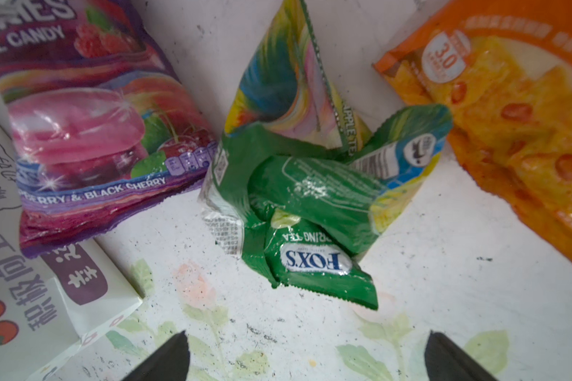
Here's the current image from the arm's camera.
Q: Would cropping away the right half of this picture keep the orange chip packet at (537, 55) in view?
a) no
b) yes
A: a) no
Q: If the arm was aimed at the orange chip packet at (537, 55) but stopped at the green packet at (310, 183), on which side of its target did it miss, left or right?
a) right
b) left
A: b) left
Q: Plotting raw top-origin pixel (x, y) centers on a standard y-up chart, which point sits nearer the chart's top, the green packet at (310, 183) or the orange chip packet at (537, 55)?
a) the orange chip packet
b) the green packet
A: b) the green packet
